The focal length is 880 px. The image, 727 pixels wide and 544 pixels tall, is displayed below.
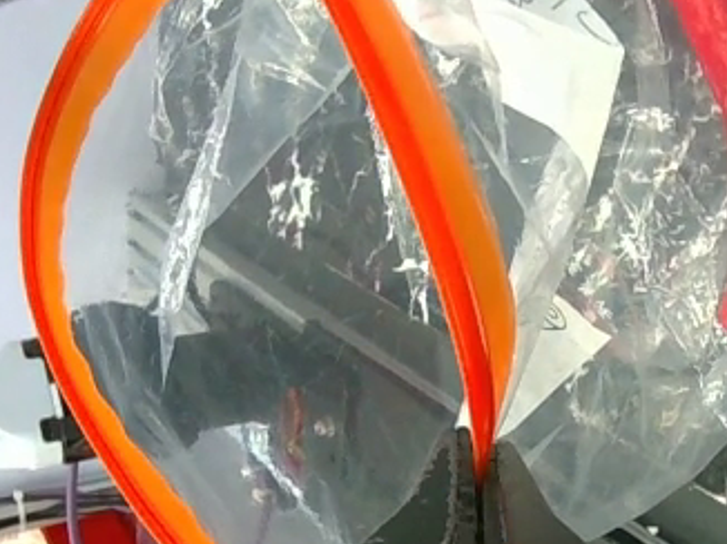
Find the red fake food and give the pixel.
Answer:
(716, 39)

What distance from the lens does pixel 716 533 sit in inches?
12.03

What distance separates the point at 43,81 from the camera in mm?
777

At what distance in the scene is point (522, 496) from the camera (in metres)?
0.11

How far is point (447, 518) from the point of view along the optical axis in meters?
0.10

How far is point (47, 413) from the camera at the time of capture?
0.49 m

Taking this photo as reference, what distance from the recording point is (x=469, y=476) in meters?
0.12

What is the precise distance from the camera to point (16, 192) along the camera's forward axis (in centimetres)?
79.5

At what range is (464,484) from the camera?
115mm
